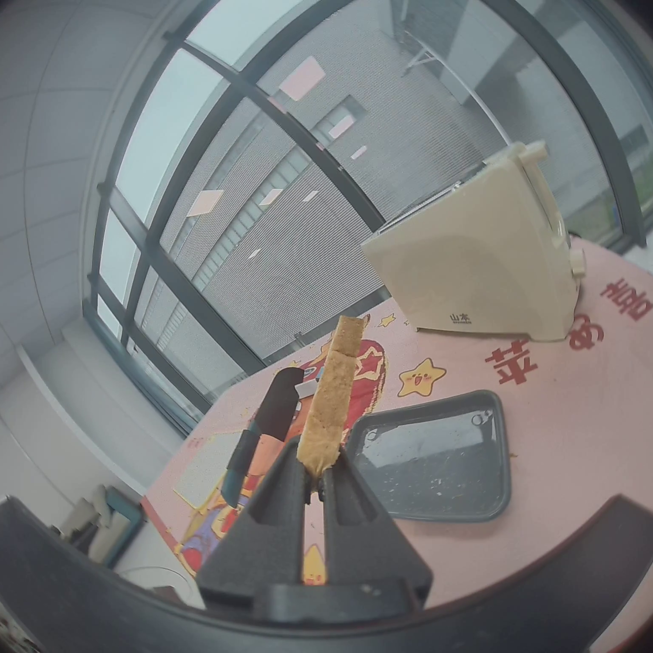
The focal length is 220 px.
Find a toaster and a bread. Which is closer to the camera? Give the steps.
Toaster: at (481, 255), depth ≈ 16.2 cm
Bread: at (329, 395), depth ≈ 8.1 cm
Depths: 8.1 < 16.2
Closer to the camera: bread
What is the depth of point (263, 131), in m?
0.969
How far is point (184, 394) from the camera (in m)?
2.677
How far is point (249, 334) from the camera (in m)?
1.844
